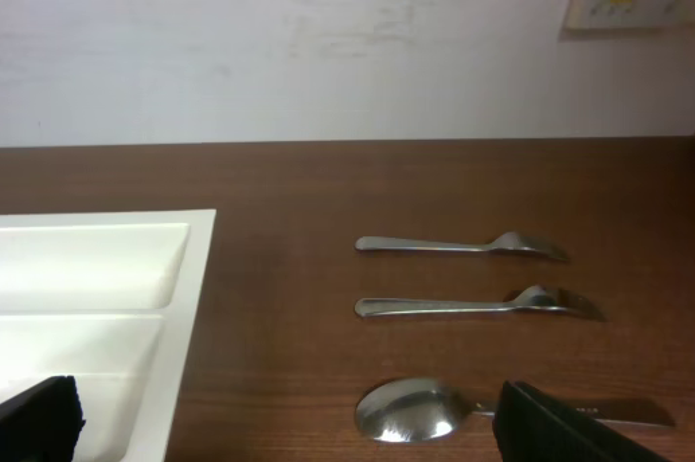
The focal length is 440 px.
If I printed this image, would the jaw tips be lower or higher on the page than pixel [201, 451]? higher
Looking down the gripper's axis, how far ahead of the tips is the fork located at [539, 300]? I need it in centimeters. 21.8
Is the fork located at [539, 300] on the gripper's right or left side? right
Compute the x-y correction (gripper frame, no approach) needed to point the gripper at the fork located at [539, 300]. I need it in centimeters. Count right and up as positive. (19.8, -11.2)
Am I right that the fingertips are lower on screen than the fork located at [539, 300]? yes
